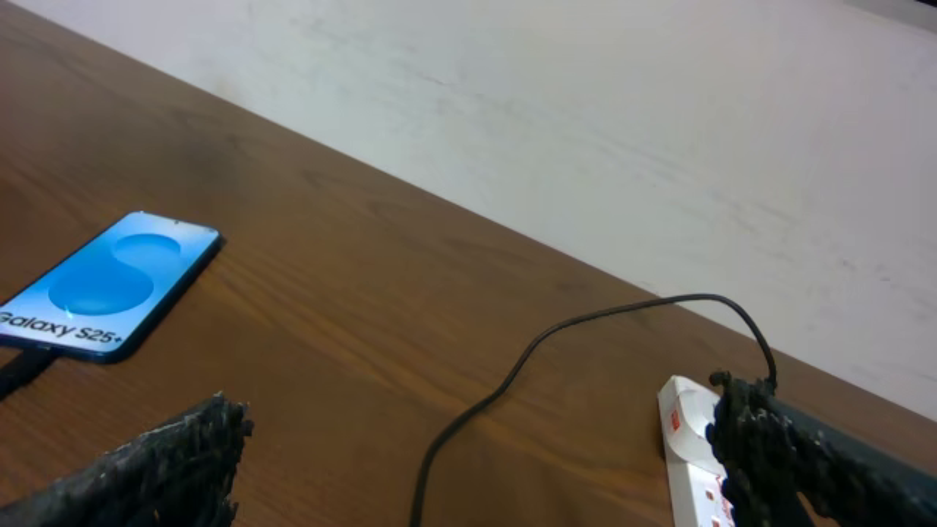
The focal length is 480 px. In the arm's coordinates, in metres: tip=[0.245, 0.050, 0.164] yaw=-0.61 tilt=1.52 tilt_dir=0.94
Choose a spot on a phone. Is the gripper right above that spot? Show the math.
Phone: pixel (85, 314)
Spot straight below the gripper: below the picture
Gap right in the picture ≈ -0.193 m
Gap up in the picture ≈ 0.171 m
Picture right, in the arm's axes = (cos(yaw), sin(yaw)) = (cos(-0.61), sin(-0.61)) = (0.820, -0.573)
Picture up, in the arm's axes = (-sin(yaw), cos(yaw)) = (0.573, 0.820)
Move = gap right · picture right + gap up · picture up = -0.193 · (0.820, -0.573) + 0.171 · (0.573, 0.820) = (-0.060, 0.251) m
Goal = tip + move = (0.245, 0.050) + (-0.060, 0.251) = (0.185, 0.301) m
Distance to move = √((-0.060)² + 0.251²) = 0.258 m
Lined up (within 0.02 m)? 0.258 ≥ 0.02, so no
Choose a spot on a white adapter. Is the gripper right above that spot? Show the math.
White adapter: pixel (688, 400)
Spot straight below the gripper: below the picture
Gap right in the picture ≈ 0.207 m
Gap up in the picture ≈ 0.190 m
Picture right, in the arm's axes = (cos(yaw), sin(yaw)) = (cos(-0.61), sin(-0.61)) = (0.820, -0.573)
Picture up, in the arm's axes = (-sin(yaw), cos(yaw)) = (0.573, 0.820)
Move = gap right · picture right + gap up · picture up = 0.207 · (0.820, -0.573) + 0.190 · (0.573, 0.820) = (0.279, 0.037) m
Goal = tip + move = (0.245, 0.050) + (0.279, 0.037) = (0.524, 0.087) m
Distance to move = √(0.279² + 0.037²) = 0.281 m
Lined up (within 0.02 m)? 0.281 ≥ 0.02, so no
